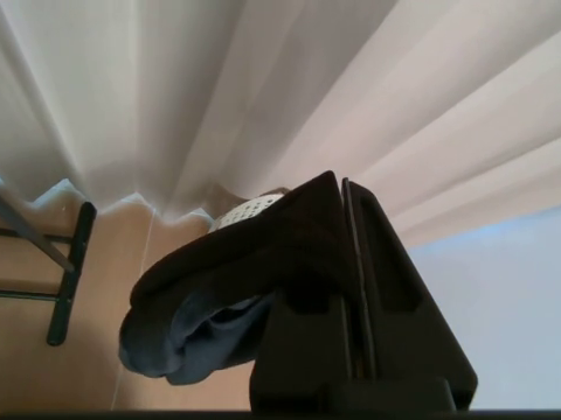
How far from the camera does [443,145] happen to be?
2.133ft

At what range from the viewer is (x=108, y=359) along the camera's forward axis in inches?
42.96

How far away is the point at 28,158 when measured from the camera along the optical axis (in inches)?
37.23

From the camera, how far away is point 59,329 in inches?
41.80

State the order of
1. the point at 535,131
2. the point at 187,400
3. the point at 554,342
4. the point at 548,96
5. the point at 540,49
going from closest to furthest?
the point at 540,49, the point at 548,96, the point at 535,131, the point at 554,342, the point at 187,400

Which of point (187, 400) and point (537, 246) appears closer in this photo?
point (537, 246)

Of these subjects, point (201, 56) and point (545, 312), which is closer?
point (201, 56)

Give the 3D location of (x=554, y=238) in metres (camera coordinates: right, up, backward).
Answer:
(0.595, -0.062, -0.780)

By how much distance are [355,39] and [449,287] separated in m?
0.84

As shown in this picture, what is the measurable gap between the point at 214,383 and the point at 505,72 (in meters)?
1.10

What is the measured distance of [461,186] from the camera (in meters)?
0.79

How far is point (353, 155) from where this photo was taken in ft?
2.42

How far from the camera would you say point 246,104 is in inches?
24.12

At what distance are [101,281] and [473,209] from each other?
3.431 ft

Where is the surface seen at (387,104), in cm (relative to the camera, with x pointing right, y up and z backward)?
(15.9, 15.6, -55.2)

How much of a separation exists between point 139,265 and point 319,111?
847 millimetres

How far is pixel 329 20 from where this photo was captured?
41.8cm

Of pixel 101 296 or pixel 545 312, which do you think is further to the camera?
pixel 101 296

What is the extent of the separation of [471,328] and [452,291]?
0.376 ft

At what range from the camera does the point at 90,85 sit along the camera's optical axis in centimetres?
61.4

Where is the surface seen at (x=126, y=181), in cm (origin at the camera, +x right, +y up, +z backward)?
(-42.2, 8.0, -109.4)

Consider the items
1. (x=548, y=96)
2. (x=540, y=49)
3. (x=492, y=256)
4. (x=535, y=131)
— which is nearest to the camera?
(x=540, y=49)

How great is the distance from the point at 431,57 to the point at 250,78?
242 mm
